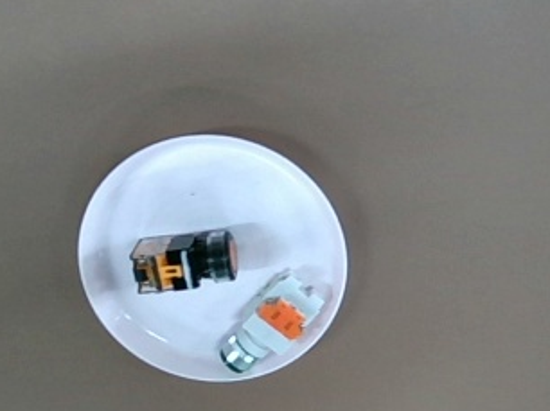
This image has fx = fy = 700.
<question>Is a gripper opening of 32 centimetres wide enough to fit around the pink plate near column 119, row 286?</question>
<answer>yes</answer>
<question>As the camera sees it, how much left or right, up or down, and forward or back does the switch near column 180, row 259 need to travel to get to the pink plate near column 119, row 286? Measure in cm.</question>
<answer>5.1 centimetres left; 2.0 centimetres down; 4.1 centimetres forward</answer>
